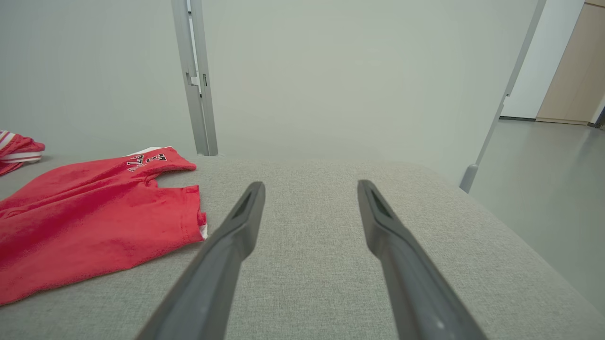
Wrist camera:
<question>how much deeper in the frame is point <199, 48> than point <126, 268></question>
<answer>0.434 m</answer>
<question>how far away is point <206, 75> from point <242, 165></question>
<answer>0.405 m</answer>
<question>What is the direct line distance between point <505, 273> and point <118, 327>?</question>
<answer>0.404 m</answer>
<question>Judging by depth only, is point <265, 314> nearer to the viewer than point <505, 273>? True or false?</question>
<answer>true</answer>
<question>Between point <118, 327> and point <206, 75>, how much farther out is the latter?</question>
<answer>0.509 m</answer>
